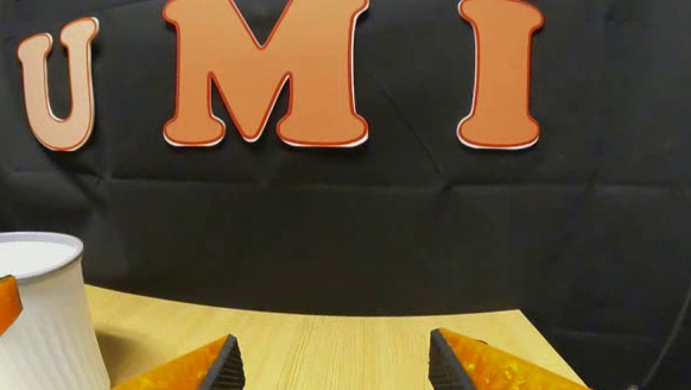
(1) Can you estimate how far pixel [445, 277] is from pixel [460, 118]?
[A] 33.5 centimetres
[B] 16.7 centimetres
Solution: A
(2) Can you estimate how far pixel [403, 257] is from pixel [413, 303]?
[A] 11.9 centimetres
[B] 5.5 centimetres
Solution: A
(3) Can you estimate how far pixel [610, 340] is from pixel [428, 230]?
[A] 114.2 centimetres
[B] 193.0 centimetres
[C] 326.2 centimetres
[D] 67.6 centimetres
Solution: D
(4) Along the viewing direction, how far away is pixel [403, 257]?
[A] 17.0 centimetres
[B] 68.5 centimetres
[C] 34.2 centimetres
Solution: B
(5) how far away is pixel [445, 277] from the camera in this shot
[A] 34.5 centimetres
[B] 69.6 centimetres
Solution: B
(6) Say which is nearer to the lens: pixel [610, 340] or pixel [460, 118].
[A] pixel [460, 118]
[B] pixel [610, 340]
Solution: A
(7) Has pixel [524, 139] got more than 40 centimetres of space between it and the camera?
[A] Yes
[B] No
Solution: A
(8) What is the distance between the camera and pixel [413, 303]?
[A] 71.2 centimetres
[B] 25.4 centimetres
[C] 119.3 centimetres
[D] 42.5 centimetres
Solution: A
